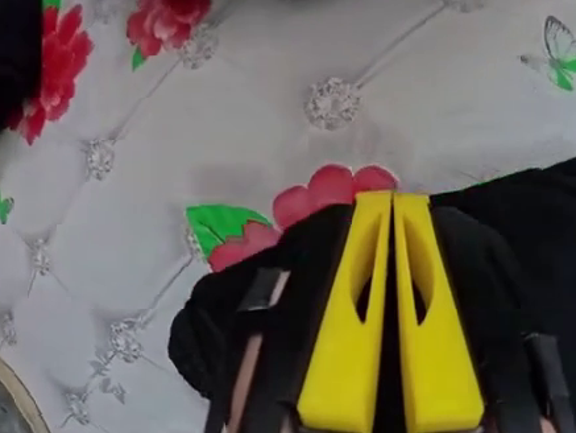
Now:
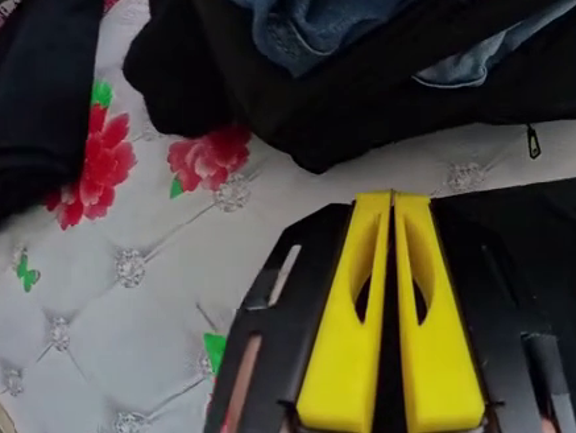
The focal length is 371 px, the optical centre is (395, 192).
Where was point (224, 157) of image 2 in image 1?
[185, 12]
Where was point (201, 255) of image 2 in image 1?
[171, 119]
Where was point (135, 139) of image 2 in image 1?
[89, 24]
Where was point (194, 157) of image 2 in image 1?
[152, 22]
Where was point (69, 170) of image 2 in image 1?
[26, 79]
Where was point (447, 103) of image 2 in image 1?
out of view
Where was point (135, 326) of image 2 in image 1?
[112, 220]
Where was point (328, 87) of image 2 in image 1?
out of view
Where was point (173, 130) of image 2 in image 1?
out of view
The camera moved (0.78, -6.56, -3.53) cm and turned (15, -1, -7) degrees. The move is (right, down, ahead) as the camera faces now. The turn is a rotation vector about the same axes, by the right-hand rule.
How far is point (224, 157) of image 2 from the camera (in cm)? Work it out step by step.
Same point in image 1: (185, 12)
Lens distortion: too large to triangulate
Depth ≈ 33.4 cm
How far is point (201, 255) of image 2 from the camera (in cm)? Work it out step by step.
Same point in image 1: (171, 119)
Lens distortion: too large to triangulate
Depth ≈ 30.6 cm
